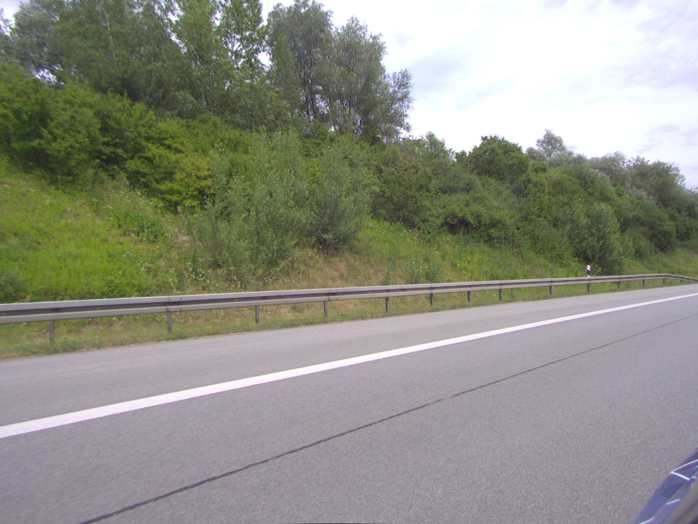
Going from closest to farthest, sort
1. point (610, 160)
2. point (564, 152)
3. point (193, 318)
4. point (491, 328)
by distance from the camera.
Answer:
point (491, 328) < point (193, 318) < point (564, 152) < point (610, 160)

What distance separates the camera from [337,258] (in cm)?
1670

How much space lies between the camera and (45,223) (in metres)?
12.6

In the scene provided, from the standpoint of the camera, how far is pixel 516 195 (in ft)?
101

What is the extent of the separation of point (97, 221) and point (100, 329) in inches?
206

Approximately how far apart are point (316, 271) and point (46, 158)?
34.1ft

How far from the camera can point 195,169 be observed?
17.0 meters

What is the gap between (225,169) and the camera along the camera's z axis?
17181 mm

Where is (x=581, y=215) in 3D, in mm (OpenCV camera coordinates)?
(17586, -3395, 33315)

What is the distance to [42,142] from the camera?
1420cm

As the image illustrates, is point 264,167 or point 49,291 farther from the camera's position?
point 264,167

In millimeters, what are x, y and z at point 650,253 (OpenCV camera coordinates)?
(28690, -807, 42184)

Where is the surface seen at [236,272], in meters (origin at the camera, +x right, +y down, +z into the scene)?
(-3.67, 0.33, 13.99)

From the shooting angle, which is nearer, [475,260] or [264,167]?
[264,167]

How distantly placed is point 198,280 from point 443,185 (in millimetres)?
19031

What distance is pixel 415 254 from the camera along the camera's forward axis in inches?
853

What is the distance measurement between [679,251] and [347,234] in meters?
49.2

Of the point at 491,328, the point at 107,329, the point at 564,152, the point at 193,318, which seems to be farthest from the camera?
the point at 564,152

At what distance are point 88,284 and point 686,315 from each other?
1559cm

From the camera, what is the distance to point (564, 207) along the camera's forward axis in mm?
33570

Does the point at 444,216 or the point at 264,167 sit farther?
the point at 444,216

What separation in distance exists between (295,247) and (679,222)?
196 ft

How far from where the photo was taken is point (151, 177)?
1646 centimetres
